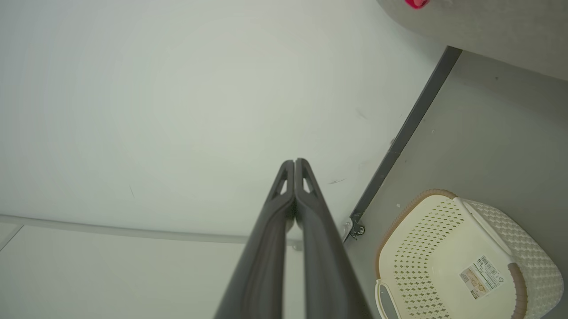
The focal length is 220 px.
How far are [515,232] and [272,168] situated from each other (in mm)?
552

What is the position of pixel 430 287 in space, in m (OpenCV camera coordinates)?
(0.343, 0.305, 0.502)

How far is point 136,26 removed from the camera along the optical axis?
1.408ft

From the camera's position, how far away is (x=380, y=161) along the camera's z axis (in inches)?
28.47

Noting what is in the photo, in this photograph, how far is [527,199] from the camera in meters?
0.366

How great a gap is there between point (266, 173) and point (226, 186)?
14.2 cm

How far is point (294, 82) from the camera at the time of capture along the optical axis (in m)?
0.535

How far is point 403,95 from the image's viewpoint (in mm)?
586

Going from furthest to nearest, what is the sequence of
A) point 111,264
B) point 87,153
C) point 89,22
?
point 111,264, point 87,153, point 89,22

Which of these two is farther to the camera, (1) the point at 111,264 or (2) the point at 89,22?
(1) the point at 111,264

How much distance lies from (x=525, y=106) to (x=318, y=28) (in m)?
0.425

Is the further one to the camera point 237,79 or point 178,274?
point 178,274

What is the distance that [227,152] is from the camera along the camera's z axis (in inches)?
25.43

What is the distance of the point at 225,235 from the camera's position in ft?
2.900

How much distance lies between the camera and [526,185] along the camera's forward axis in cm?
37.0

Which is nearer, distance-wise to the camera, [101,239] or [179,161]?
[179,161]

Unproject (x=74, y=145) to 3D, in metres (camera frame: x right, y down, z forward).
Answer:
(-0.572, -0.035, 0.578)

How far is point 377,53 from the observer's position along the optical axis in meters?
0.511

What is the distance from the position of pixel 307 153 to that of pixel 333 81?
0.738ft

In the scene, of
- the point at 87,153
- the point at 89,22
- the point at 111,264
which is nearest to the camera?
the point at 89,22

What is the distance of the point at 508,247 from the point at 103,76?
802mm

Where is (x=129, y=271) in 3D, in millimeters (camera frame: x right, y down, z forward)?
(-512, 378, 711)
